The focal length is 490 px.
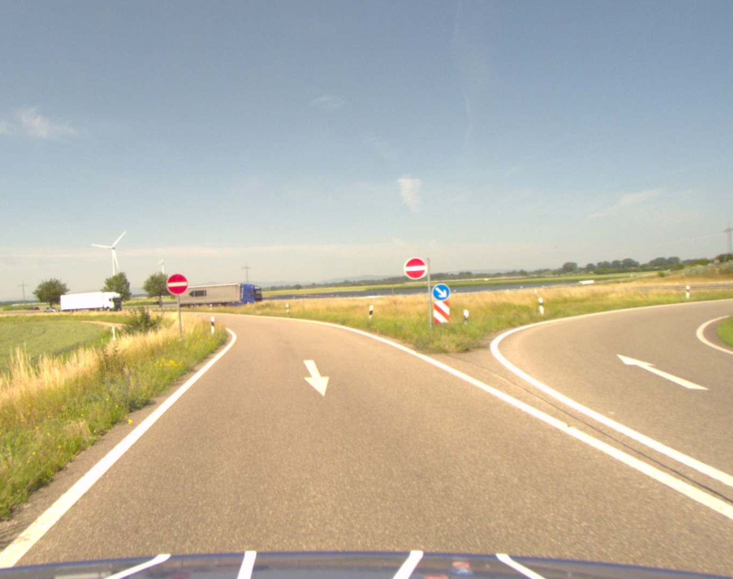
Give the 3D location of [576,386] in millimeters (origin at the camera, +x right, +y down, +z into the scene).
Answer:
(3587, 1759, 9992)

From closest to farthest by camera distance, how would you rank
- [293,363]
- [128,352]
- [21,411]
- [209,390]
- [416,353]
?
1. [21,411]
2. [209,390]
3. [128,352]
4. [293,363]
5. [416,353]

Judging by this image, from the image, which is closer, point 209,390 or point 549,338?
point 209,390

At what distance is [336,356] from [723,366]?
883cm

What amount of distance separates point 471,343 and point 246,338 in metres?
11.7

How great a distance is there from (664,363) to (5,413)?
14.0 m

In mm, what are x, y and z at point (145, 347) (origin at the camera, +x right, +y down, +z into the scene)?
(-7110, 1836, 14485)

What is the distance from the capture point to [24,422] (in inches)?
236

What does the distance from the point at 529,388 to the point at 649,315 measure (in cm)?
2608

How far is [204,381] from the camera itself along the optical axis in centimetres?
1033

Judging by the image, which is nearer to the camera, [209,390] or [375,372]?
[209,390]

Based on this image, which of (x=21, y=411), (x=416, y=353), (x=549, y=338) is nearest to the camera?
(x=21, y=411)

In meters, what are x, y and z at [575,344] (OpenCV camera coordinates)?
(6.31, 1.78, 17.69)

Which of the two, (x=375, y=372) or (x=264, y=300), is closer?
(x=375, y=372)

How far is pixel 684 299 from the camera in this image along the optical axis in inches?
1655

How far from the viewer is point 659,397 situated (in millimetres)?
9113

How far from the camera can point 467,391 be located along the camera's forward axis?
359 inches

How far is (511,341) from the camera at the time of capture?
18167 millimetres

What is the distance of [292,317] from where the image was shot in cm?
4068

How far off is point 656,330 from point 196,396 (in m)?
21.2

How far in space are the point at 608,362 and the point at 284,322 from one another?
996 inches

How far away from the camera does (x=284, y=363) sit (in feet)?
43.8

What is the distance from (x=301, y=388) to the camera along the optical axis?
9406 mm
